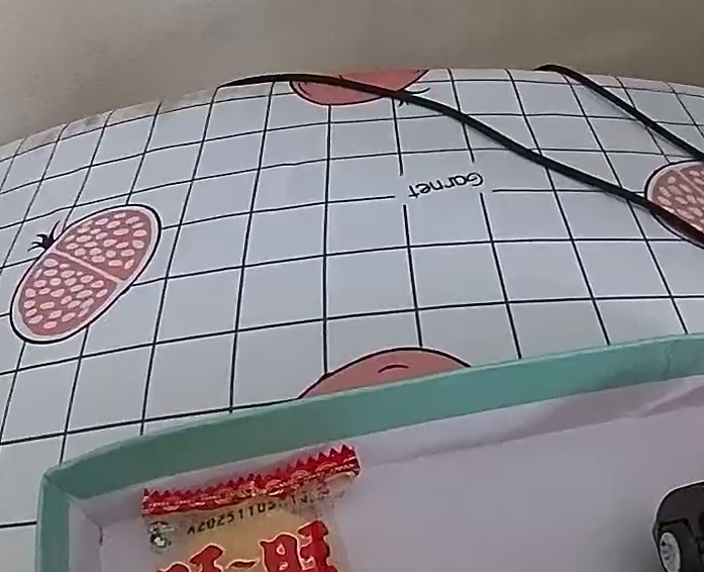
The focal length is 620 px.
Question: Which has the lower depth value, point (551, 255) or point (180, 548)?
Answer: That would be point (180, 548).

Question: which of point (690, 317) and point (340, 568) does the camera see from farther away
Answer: It's point (690, 317).

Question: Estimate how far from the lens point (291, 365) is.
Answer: Estimated at 18.9 centimetres.

